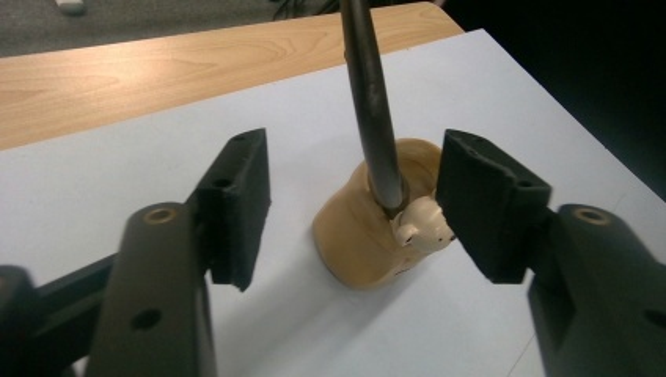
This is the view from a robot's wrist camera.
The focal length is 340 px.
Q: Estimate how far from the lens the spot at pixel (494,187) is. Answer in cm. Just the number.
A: 8.5
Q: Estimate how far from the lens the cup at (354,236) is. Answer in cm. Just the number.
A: 19.7
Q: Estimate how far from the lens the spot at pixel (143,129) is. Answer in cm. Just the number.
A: 24.0
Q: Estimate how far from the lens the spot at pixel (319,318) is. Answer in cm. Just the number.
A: 21.6
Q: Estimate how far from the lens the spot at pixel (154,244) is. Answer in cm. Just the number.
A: 6.9
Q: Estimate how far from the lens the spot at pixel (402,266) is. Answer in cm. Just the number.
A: 20.0
